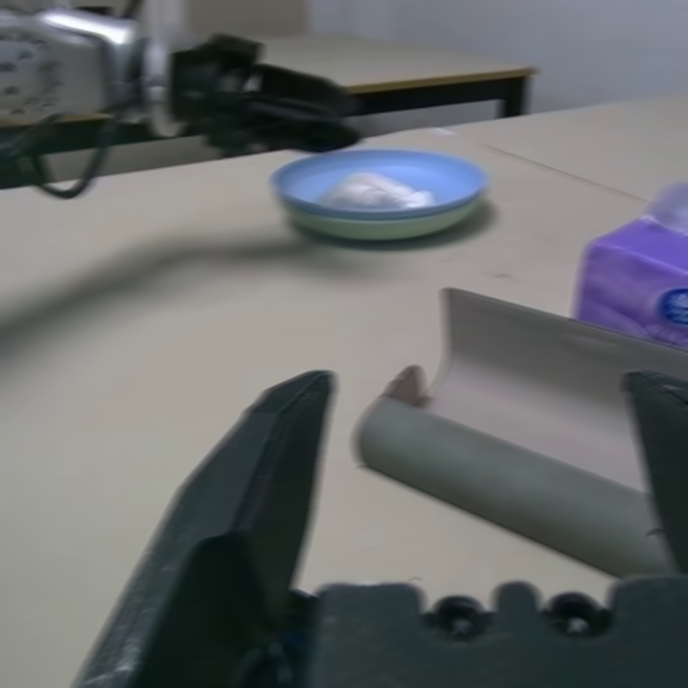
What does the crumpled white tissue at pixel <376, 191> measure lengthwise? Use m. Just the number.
0.079
